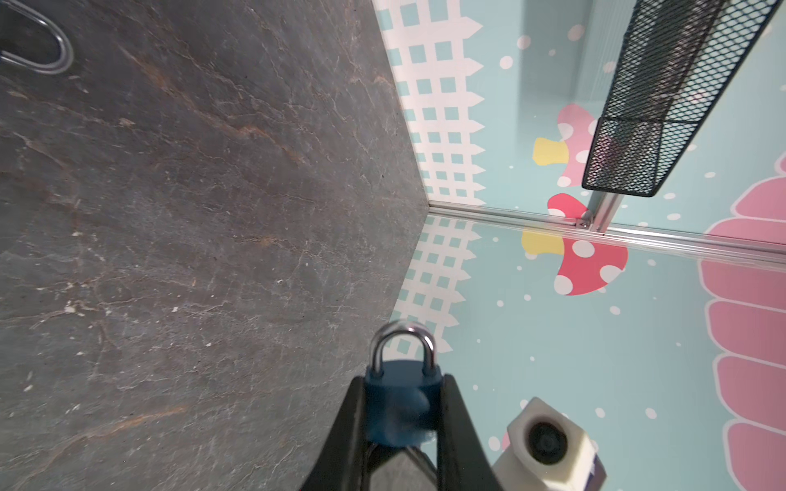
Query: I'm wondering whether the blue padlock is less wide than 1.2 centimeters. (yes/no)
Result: no
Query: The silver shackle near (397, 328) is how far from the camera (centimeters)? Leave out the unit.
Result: 9.5
